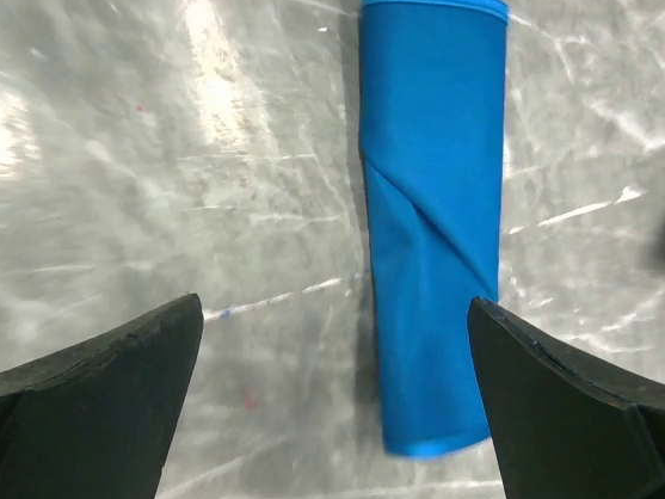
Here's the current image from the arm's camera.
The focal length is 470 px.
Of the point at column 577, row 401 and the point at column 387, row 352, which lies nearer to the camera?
point at column 577, row 401
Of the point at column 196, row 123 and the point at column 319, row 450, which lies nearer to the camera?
point at column 196, row 123
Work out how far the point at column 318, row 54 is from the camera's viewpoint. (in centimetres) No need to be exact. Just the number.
23
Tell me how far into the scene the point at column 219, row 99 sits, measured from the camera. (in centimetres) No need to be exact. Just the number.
21
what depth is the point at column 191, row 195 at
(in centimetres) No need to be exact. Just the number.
22
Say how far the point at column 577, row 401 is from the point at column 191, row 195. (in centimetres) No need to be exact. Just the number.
18
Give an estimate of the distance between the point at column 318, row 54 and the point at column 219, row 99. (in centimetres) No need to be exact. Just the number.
5
